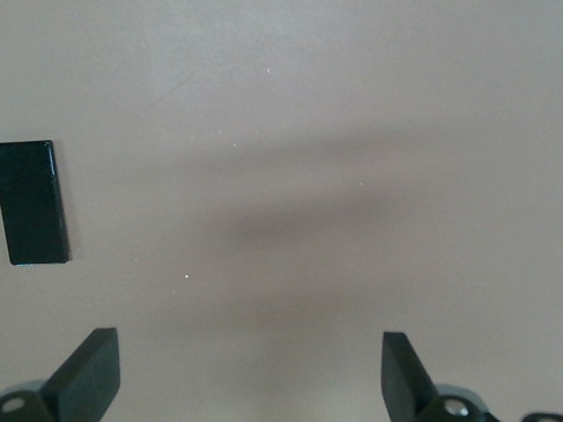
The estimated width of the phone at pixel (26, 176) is 0.076 m.
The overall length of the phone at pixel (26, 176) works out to 0.156 m.
